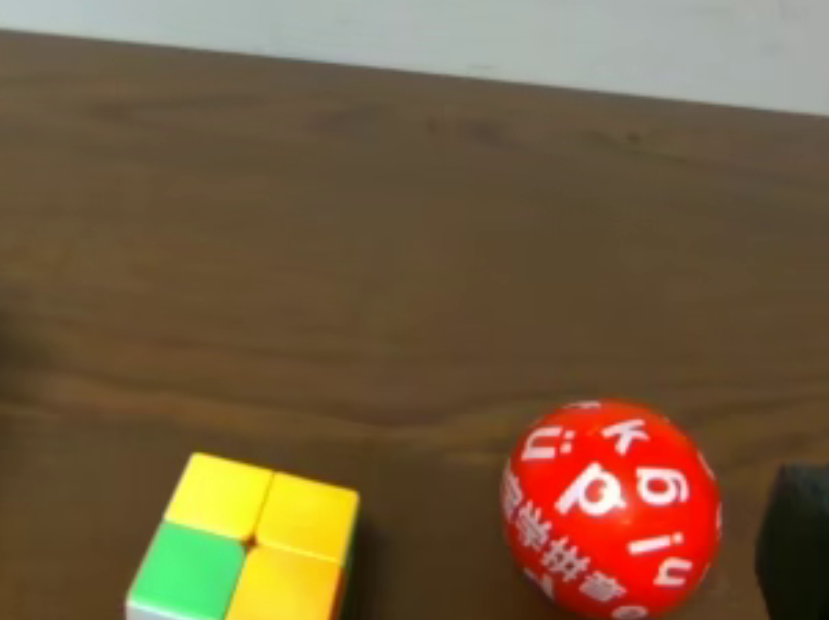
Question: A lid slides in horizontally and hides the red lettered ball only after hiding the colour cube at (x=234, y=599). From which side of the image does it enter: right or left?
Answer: left

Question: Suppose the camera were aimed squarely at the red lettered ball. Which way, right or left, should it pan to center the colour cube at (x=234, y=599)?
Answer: left

